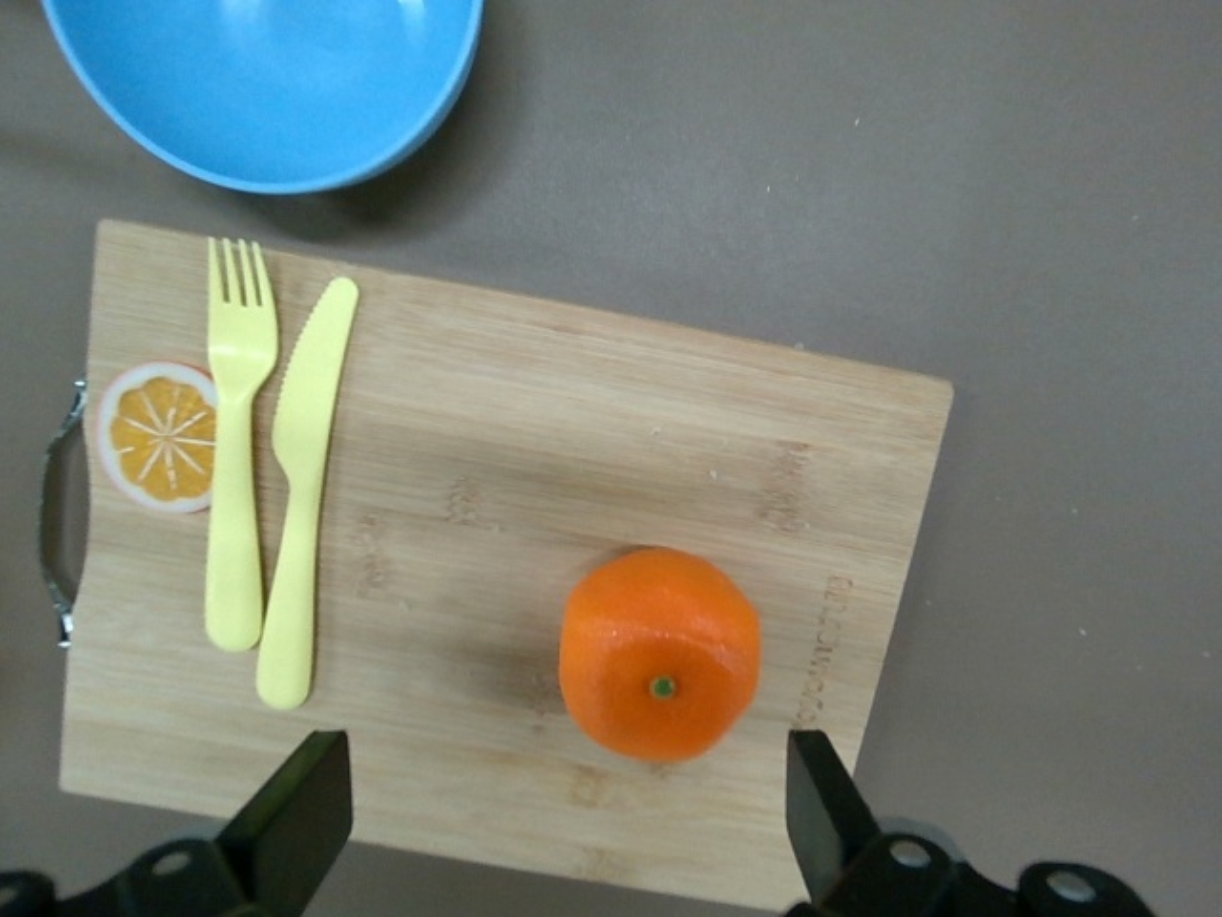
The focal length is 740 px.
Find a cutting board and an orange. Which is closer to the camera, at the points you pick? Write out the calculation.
Cutting board: pixel (524, 438), depth ≈ 28.8 cm
Orange: pixel (659, 635), depth ≈ 24.5 cm
Comparison: 24.5 < 28.8
Answer: orange
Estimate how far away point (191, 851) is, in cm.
10.6
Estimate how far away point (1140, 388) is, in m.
0.300
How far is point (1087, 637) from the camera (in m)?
0.316
